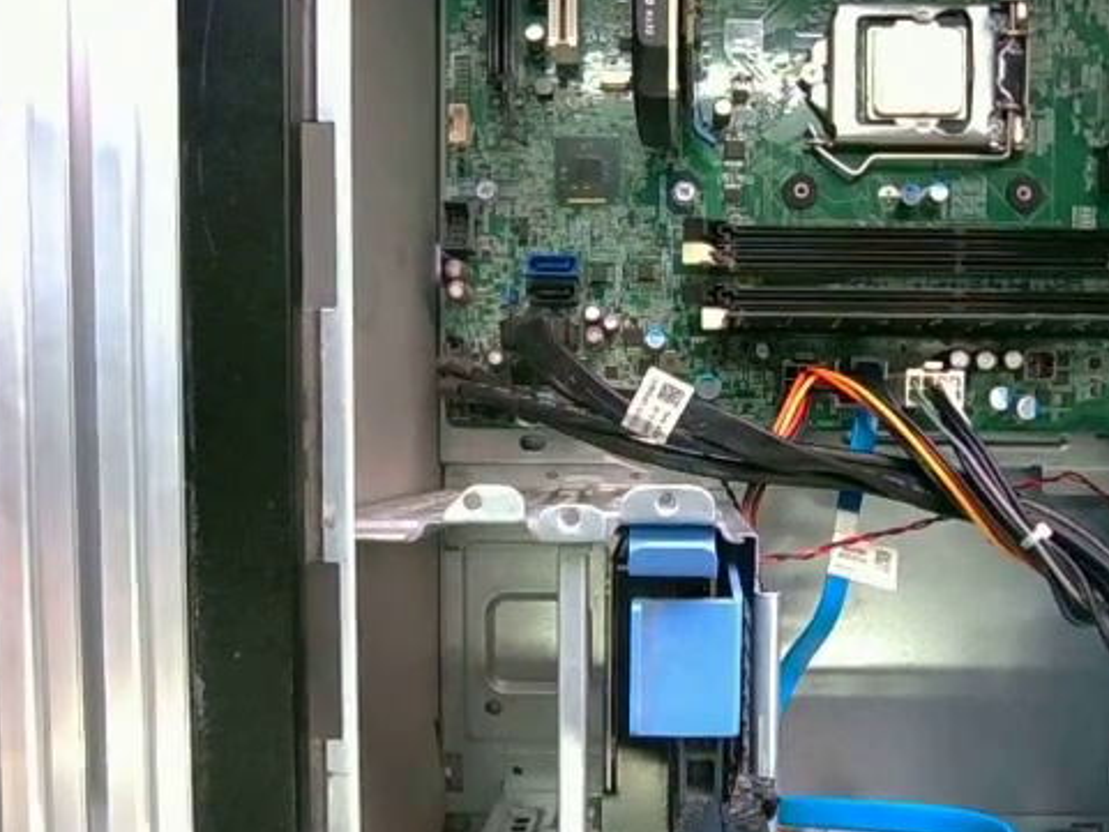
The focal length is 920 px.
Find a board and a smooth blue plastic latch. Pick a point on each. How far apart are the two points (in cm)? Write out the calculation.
Board: pixel (1098, 17), depth ≈ 30.1 cm
Smooth blue plastic latch: pixel (683, 639), depth ≈ 17.1 cm
Gap across the image ≈ 23.2 cm
Depth gap = 30.1 - 17.1 = 13.0 cm
Distance = sqrt(gap across the image^2 + depth gap^2) = sqrt(23.2^2 + 13.0^2) = 26.6 cm
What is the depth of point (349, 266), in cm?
15.8
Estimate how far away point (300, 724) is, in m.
0.157
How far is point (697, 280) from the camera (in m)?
0.298
